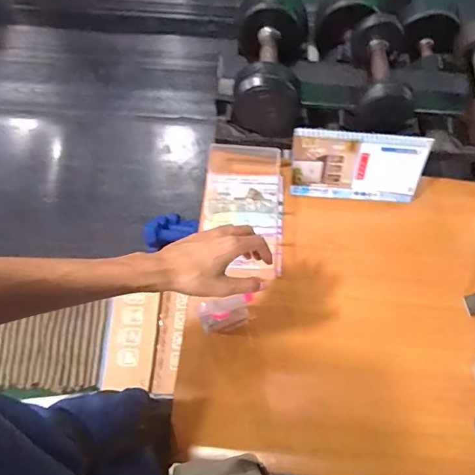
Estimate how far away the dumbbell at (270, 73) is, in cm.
80.0
